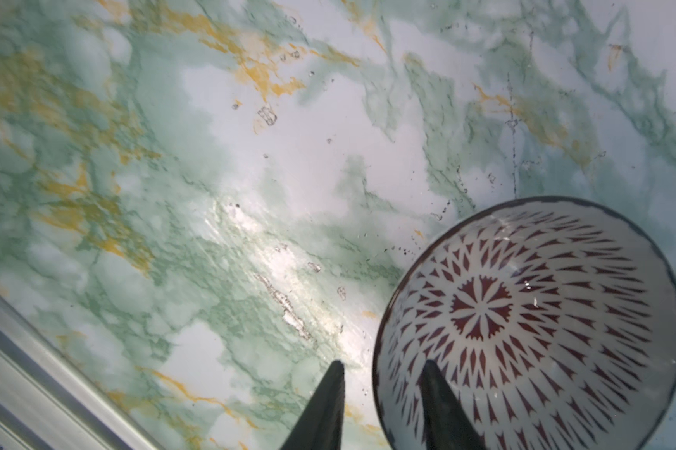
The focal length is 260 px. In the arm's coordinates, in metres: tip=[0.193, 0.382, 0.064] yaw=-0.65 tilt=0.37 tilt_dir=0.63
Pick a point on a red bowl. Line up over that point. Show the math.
Red bowl: at (554, 322)
Spot straight below the gripper: (376, 367)
Error right in the picture ≈ 0.090 m
Error up in the picture ≈ 0.003 m
Picture right, in the arm's axes = (cos(yaw), sin(yaw)) = (cos(-0.65), sin(-0.65)) = (0.796, -0.605)
Picture up, in the arm's axes = (-sin(yaw), cos(yaw)) = (0.605, 0.796)
Move = error right × picture right + error up × picture up = 0.090 × (0.796, -0.605) + 0.003 × (0.605, 0.796) = (0.073, -0.052) m
Target = tip + move = (0.193, 0.382) + (0.073, -0.052) = (0.266, 0.330) m
Distance to move = √(0.073² + (-0.052)²) = 0.090 m
Lined up before moving (within 0.02 m)? 0.090 ≥ 0.02, so no
